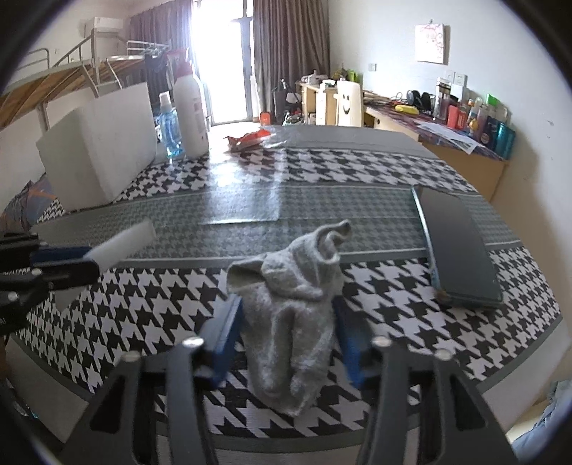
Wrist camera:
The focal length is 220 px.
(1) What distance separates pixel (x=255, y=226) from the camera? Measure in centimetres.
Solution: 19.0
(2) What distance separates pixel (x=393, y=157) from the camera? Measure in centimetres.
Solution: 31.4
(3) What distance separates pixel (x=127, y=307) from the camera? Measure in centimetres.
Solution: 12.9
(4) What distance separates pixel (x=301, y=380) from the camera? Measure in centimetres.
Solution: 8.8
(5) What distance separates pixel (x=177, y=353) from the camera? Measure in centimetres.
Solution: 6.6
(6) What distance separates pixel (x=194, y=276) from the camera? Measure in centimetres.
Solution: 15.2
